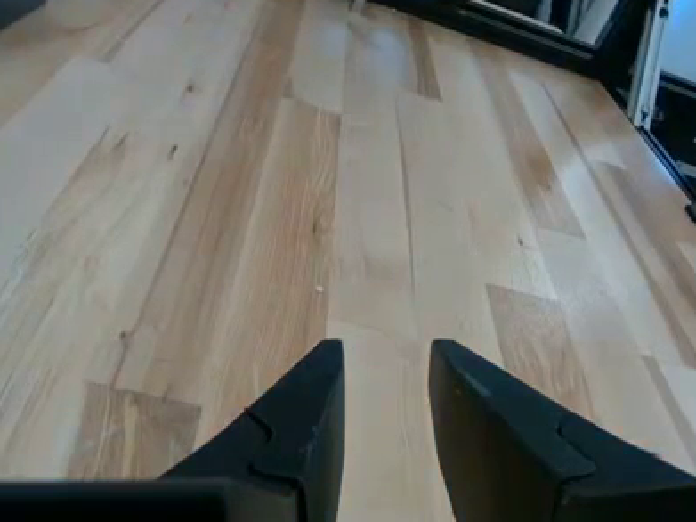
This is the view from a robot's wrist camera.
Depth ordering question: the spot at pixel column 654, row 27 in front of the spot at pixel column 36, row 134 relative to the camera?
Nope
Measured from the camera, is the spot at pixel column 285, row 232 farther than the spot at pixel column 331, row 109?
Nope
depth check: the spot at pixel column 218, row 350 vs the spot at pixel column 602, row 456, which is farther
The spot at pixel column 218, row 350
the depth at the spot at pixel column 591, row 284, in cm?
35.2 centimeters
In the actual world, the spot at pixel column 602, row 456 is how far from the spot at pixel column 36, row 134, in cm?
30.6 centimeters
